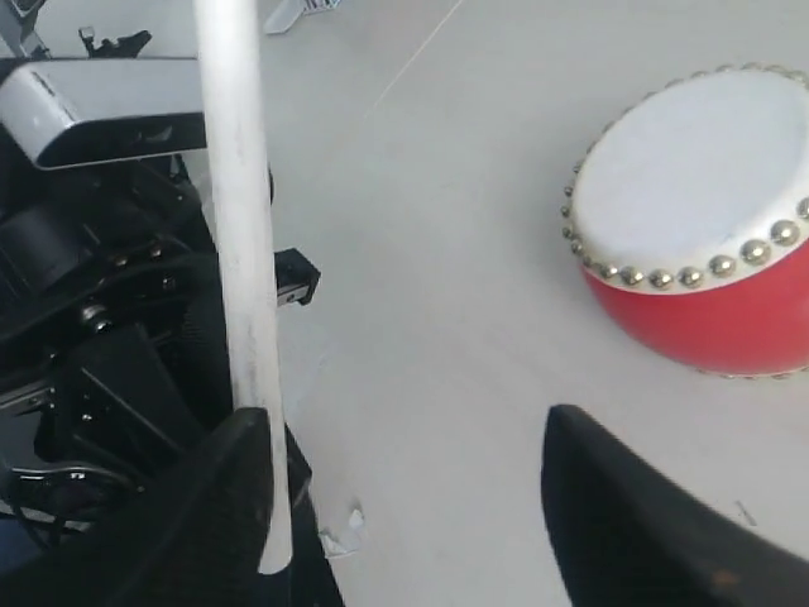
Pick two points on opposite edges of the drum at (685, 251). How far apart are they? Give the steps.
Actual span ~ 12.8 cm
Edges: (685, 80), (685, 363)
Apparent span = 363 - 80 = 283 px
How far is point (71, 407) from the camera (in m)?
0.198
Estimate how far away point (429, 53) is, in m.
0.740
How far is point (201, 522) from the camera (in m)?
0.082
